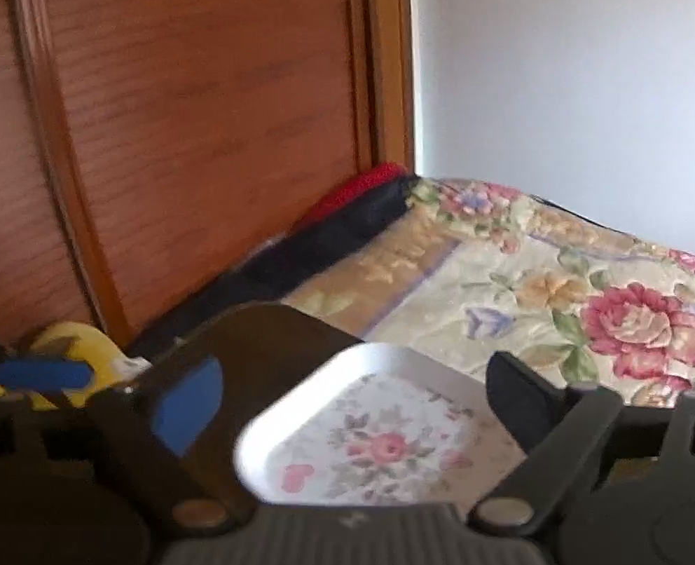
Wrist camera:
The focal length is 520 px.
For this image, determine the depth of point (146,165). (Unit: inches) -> Roughly 28.9 in.
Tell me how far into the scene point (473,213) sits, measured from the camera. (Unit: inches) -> Roughly 44.3 in.
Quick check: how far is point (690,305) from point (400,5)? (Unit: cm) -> Roughly 152.6 cm.
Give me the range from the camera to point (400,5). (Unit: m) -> Roughly 1.766 m.
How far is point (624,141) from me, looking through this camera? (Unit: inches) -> Roughly 60.9 in.
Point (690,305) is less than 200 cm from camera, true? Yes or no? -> Yes.
